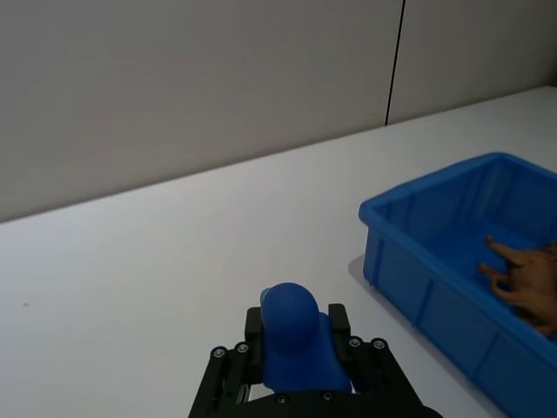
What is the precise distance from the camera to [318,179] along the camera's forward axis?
0.43 meters

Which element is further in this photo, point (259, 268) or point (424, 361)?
point (259, 268)

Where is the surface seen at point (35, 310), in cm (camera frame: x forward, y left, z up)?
(27.0, 19.4, -8.5)

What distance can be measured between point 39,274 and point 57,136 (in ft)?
0.48

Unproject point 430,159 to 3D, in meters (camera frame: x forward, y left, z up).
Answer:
(0.471, -0.207, 0.061)

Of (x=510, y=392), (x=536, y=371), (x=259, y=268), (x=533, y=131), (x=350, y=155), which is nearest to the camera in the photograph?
(x=536, y=371)

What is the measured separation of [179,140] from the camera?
0.42m

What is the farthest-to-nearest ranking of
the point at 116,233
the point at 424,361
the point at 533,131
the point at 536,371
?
the point at 533,131
the point at 116,233
the point at 424,361
the point at 536,371

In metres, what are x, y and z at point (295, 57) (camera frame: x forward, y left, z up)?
(0.441, -0.020, 0.189)

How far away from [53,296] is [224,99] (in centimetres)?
27.9

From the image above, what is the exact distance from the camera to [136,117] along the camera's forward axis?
387 millimetres

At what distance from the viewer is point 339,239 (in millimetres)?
341

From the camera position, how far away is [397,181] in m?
0.43

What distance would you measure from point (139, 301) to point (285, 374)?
0.18 meters

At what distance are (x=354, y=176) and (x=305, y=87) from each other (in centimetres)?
14.2

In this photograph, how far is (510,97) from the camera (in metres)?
0.67

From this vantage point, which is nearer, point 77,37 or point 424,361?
point 424,361

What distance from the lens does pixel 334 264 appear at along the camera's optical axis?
313 mm

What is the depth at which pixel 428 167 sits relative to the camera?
17.94 inches

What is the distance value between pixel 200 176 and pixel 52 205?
170 mm

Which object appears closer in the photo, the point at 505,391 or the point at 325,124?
the point at 505,391

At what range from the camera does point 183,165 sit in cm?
44.1

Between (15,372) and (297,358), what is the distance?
20.8 centimetres
